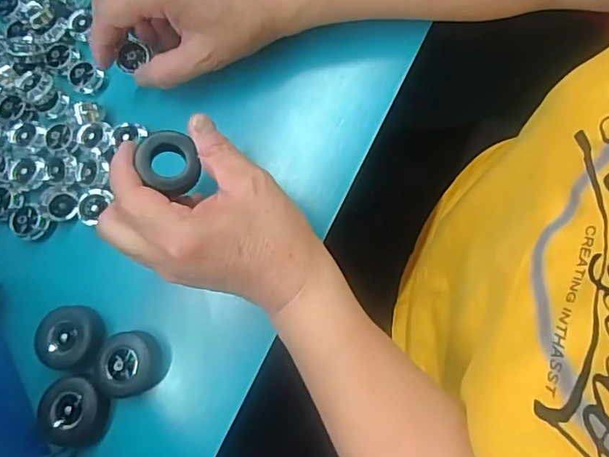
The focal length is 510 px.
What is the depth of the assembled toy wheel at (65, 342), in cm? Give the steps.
Endpoints: (34, 337), (105, 337)
True size ≈ 4.6 cm
Apparent size = 105 - 34 = 71 px
Distance = focal length × true size / apparent size = 510 × 4.6 / 71 = 33.0 cm
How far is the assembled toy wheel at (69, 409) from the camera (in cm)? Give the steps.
Endpoints: (75, 376), (75, 450)
True size ≈ 4.6 cm
Apparent size = 450 - 376 = 74 px
Distance = focal length × true size / apparent size = 510 × 4.6 / 74 = 31.7 cm
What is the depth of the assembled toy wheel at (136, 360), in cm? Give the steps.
Endpoints: (94, 365), (169, 365)
True size ≈ 4.7 cm
Apparent size = 169 - 94 = 75 px
Distance = focal length × true size / apparent size = 510 × 4.7 / 75 = 32.0 cm
